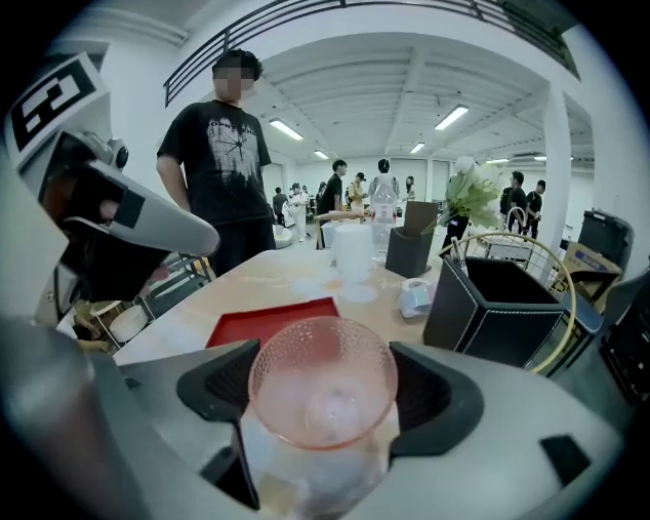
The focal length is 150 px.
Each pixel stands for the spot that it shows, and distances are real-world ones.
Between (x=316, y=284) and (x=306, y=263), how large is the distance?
128 millimetres

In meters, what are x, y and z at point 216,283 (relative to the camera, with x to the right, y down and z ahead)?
(-0.296, 0.063, 0.373)

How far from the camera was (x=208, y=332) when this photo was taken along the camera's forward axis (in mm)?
211

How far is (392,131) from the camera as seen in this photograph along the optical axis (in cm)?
295.7

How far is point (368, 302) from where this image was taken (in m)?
0.258

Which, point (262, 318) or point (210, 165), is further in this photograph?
point (210, 165)

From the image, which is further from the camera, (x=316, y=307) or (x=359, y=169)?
(x=359, y=169)

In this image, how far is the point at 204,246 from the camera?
0.306ft

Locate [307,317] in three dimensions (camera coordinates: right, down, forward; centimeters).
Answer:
(-2.8, 8.9, 22.9)

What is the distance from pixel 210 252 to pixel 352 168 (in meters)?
5.554

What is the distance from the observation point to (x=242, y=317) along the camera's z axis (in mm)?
234

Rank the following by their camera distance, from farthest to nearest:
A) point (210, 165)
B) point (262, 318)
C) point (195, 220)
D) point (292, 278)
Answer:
point (210, 165) > point (292, 278) > point (262, 318) > point (195, 220)

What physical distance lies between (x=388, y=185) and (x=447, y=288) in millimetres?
299

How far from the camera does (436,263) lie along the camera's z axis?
1.187ft

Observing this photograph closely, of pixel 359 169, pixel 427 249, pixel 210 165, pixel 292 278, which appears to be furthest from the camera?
pixel 359 169

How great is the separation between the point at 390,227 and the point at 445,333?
28.7cm

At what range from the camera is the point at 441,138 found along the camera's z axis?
2962mm

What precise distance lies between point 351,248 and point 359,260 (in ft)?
0.110

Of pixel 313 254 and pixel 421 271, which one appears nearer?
pixel 421 271

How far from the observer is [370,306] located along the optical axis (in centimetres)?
24.8

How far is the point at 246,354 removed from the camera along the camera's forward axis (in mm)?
69

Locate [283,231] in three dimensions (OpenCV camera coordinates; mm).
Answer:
(-1012, -702, 3682)

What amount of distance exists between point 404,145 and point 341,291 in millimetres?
5349
